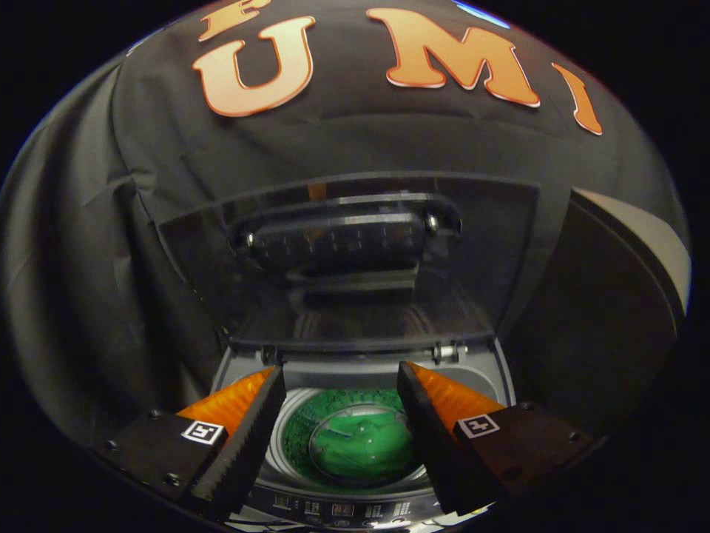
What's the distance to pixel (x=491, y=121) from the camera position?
14.7 in
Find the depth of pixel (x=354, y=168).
19.9 in
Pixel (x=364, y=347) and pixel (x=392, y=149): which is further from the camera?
pixel (x=392, y=149)
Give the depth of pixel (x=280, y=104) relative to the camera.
15.5 in
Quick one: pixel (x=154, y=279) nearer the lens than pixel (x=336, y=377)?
no
